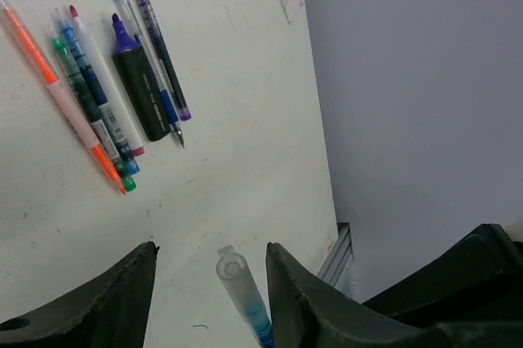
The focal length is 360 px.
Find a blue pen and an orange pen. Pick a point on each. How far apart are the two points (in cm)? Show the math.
Blue pen: pixel (68, 35), depth: about 23.7 cm
Orange pen: pixel (70, 109), depth: about 23.5 cm
Difference in the image plane: about 5.0 cm
Depth difference = 23.7 - 23.5 = 0.2 cm
Straight-line distance = sqrt(difference in the image plane^2 + depth difference^2) = sqrt(5.0^2 + 0.2^2) = 5.0 cm
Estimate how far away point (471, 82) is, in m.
0.57
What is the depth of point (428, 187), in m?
0.67
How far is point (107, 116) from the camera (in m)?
0.26
